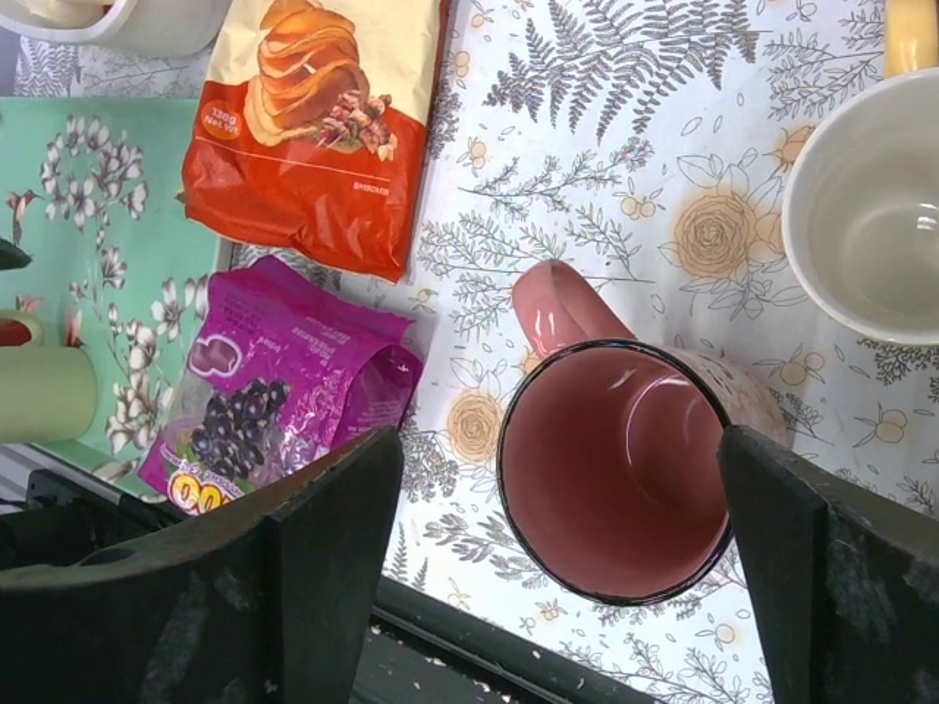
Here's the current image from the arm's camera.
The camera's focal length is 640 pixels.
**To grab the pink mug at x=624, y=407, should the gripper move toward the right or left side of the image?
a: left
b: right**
b: right

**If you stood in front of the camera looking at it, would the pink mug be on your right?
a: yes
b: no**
b: no

